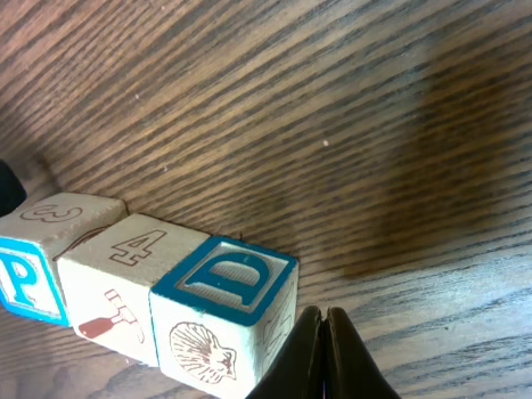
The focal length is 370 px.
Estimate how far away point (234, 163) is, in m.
0.105
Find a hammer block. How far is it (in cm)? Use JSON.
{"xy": [114, 267], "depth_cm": 9.9}
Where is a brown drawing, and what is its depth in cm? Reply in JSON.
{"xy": [205, 359], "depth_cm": 9.5}
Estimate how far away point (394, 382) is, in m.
0.118
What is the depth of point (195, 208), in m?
0.117
